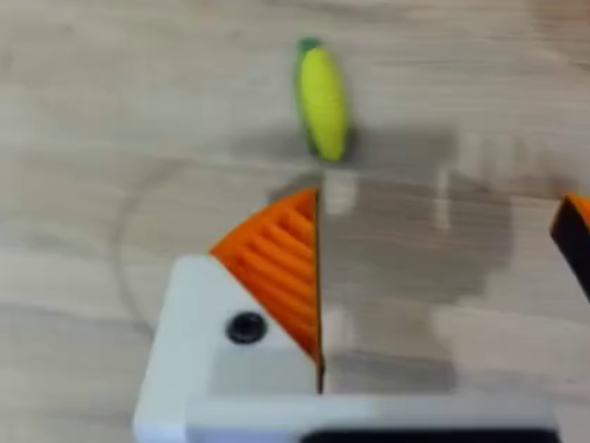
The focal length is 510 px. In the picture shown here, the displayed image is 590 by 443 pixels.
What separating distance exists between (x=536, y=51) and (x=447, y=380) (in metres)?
0.28

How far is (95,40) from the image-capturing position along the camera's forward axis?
44.7cm

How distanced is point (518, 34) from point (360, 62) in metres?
0.13

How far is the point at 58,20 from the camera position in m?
0.45

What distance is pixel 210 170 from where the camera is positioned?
1.403 feet

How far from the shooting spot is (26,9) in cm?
45.5

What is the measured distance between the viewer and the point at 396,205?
0.41 metres

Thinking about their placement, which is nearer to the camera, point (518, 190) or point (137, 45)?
point (518, 190)

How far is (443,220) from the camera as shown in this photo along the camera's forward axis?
411 mm

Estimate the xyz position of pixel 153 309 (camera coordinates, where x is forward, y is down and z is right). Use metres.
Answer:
(0.421, 0.071, -0.114)

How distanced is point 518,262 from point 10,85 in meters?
0.45

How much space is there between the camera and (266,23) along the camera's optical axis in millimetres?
438

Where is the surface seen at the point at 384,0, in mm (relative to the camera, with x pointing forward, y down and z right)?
(433, -187, 76)

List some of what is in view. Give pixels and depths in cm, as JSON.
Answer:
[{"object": "vegetable", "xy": [319, 98], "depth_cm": 38.6}]

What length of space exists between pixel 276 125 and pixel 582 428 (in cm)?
34.0

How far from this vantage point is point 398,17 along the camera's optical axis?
1.411 ft
